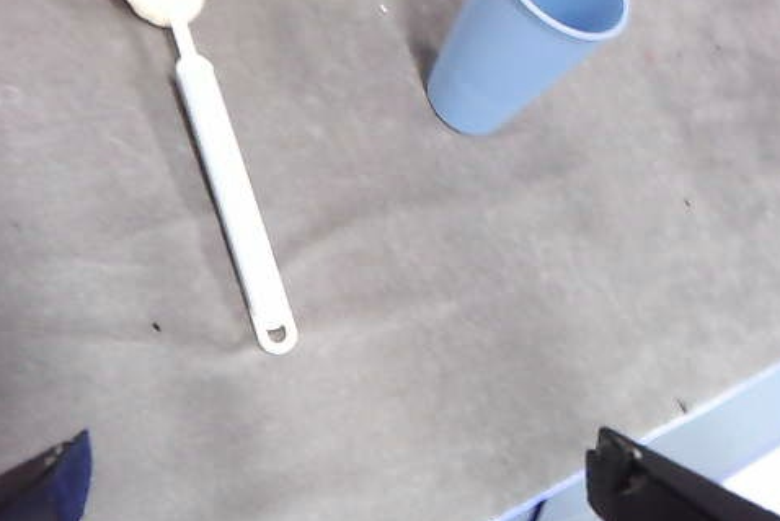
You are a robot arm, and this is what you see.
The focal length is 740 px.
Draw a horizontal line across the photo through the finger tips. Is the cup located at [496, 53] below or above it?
Above

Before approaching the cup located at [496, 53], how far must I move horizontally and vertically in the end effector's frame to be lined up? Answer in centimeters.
Right by 8.6 cm / up by 5.9 cm

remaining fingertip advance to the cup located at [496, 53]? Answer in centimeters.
32.6 cm

